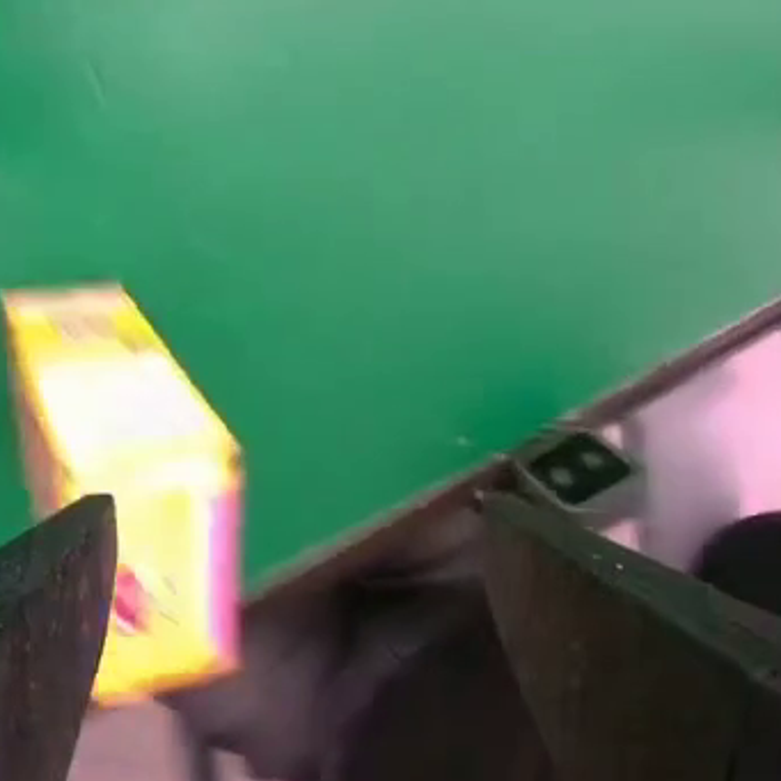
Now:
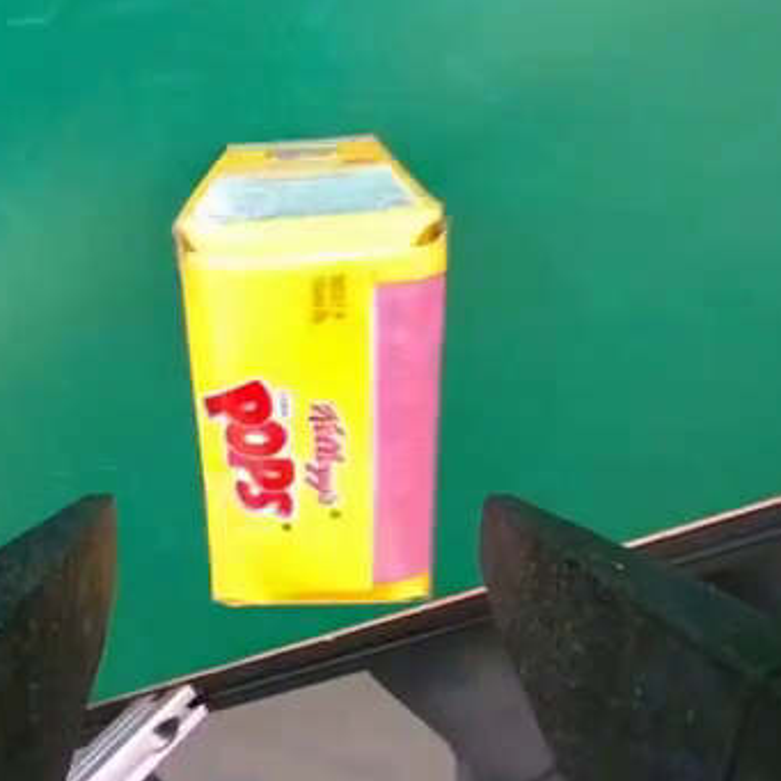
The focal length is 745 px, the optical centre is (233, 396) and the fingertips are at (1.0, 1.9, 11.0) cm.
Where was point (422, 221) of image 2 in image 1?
[222, 447]
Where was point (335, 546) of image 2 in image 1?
[175, 645]
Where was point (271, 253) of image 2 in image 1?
[128, 480]
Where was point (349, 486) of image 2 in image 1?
[182, 607]
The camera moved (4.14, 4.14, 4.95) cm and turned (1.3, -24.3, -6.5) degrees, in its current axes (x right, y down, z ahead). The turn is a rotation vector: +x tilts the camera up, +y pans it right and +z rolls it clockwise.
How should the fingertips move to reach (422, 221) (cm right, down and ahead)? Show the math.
In image 1: (222, 447)
Lens distortion: small
Without the rotation = (222, 447) rotated by (-1.3, 24.3, 6.5) degrees = (548, 487)
Parallax in y = 487 - 221 = 266 px
Pixels from centre = 487 - 396 = 91 px
Depth = (focal length × move down - pixels from centre × move ahead) / parallax = (745 × 4.14 - 91 × 4.95) / 266 = (3084.3 - 450.45) / 266 = 2633.85 / 266 = 9.9 cm
Right of the camera = (x - centre x) × depth / focal length = (422 - 233) × 9.9 / 745 = 2.5 cm
Down from the camera = (y - centre y) × depth / focal length = (221 - 396) × 9.9 / 745 = -2.3 cm
From the fingertips = (right, down, depth) - fingertips = (2.5, -2.3, 9.9) - (1.0, 1.9, 11.0) = (1.5, -4.2, -1.1) cm
Between the fingers? no
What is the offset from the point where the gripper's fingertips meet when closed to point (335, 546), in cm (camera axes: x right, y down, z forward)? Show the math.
In image 1: (175, 645)
Lens distortion: small
Without the rotation = (175, 645) rotated by (-1.3, 24.3, 6.5) degrees = (470, 688)
Parallax in y = 688 - 546 = 142 px
Pixels from centre = 688 - 396 = 292 px
Depth = (focal length × move down - pixels from centre × move ahead) / parallax = (745 × 4.14 - 292 × 4.95) / 142 = (3084.3 - 1445.4) / 142 = 1638.9 / 142 = 11.5 cm
Right of the camera = (x - centre x) × depth / focal length = (335 - 233) × 11.5 / 745 = 1.6 cm
Down from the camera = (y - centre y) × depth / focal length = (546 - 396) × 11.5 / 745 = 2.3 cm
From the fingertips = (right, down, depth) - fingertips = (1.6, 2.3, 11.5) - (1.0, 1.9, 11.0) = (0.6, 0.4, 0.5) cm
Between the fingers? yes
